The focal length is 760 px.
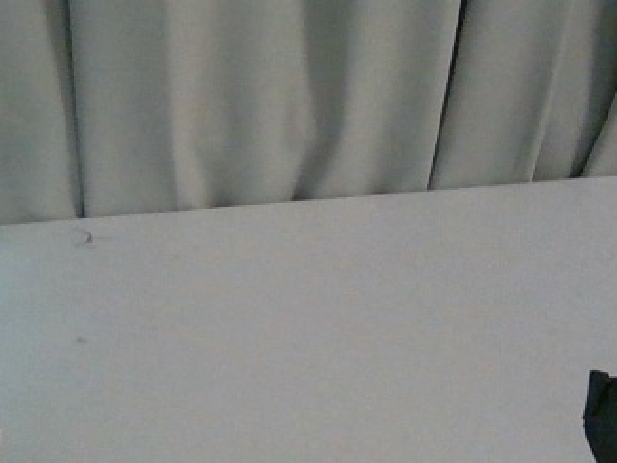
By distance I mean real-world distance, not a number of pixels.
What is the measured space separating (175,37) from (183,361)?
252 mm

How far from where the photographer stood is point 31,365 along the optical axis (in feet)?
1.621

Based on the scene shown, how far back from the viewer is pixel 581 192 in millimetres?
757

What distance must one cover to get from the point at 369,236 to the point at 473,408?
209 millimetres

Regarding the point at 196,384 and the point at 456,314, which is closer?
the point at 196,384

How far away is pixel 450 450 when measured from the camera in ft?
1.515

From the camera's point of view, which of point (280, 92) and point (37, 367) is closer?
point (37, 367)

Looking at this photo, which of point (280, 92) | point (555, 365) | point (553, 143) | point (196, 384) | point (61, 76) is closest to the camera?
point (196, 384)

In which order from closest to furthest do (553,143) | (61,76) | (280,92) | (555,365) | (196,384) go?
(196,384), (555,365), (61,76), (280,92), (553,143)

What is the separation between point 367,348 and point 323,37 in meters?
0.261

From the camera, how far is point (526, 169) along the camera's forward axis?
2.460 ft

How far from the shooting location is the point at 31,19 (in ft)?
1.839

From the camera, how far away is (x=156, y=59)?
588 mm

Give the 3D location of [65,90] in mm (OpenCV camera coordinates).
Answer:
(-199, -117, 600)

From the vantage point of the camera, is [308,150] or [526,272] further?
[308,150]

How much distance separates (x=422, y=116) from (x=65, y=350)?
0.364m

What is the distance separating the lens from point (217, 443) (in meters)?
0.450

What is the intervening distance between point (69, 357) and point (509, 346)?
30.6cm

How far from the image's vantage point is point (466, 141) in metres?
0.713

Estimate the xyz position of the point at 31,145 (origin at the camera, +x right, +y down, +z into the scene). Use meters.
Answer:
(-0.235, -0.074, 0.616)

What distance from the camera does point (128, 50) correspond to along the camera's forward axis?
57.8cm

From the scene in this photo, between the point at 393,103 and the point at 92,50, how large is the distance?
26.1 cm

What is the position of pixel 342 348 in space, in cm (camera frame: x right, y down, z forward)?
(2.2, 8.1, 53.7)
